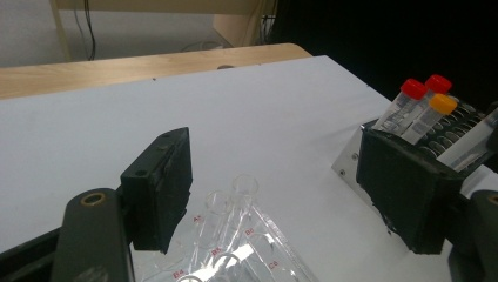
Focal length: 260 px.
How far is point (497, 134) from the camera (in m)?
0.157
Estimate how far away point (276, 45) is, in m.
0.623
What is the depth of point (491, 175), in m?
0.392
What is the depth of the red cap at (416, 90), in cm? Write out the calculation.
Real size ≈ 2.0 cm
Edge pixels: (405, 82), (423, 95)
Size in pixels = √((423 − 405)² + (95 − 82)²) = 22 px
Distance from the camera = focal length × real size ÷ size in pixels = 260 × 2.0 ÷ 22 = 23.6 cm
